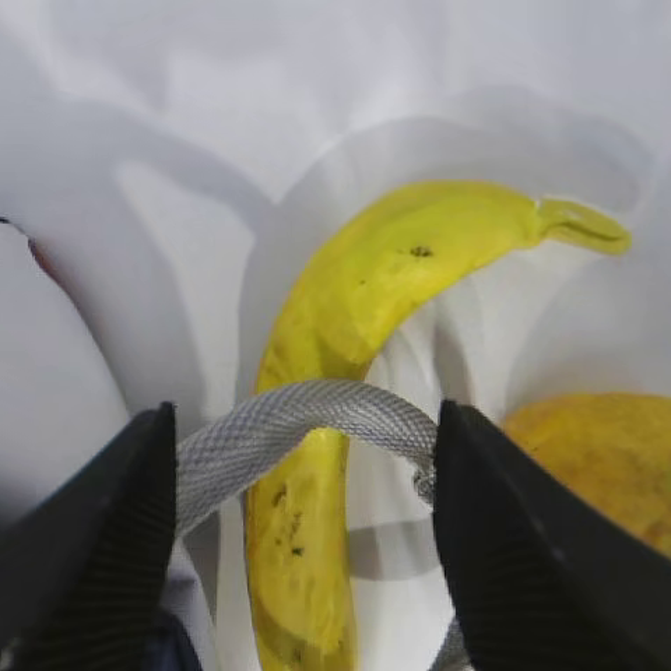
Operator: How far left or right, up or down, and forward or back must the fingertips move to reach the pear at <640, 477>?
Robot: 81 millimetres to the right, 31 millimetres down and 31 millimetres forward in the hand's frame.
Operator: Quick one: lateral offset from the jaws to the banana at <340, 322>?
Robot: 11 millimetres to the right or so.
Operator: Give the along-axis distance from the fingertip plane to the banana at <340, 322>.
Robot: 63 millimetres.
